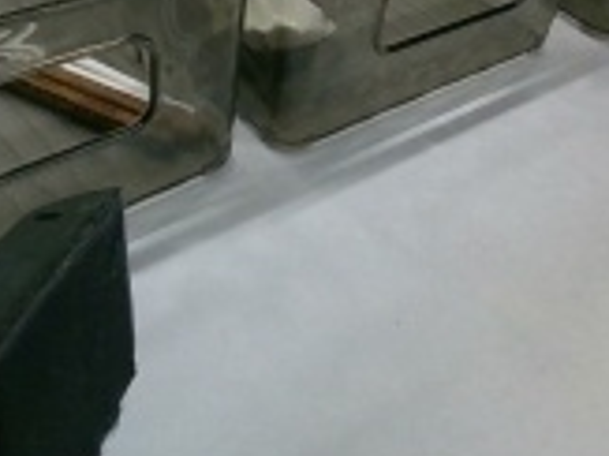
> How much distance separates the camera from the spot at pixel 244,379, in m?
~0.214 metres
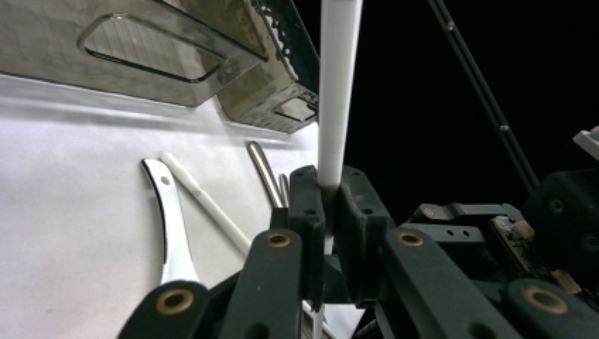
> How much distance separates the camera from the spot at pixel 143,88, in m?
~0.196 metres
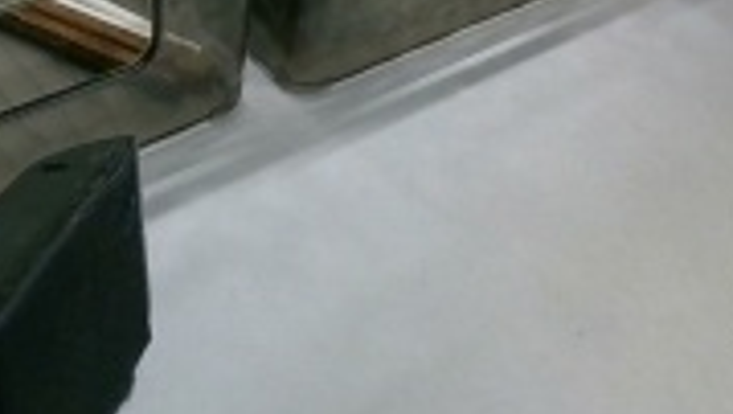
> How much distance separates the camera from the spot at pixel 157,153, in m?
~0.250 metres
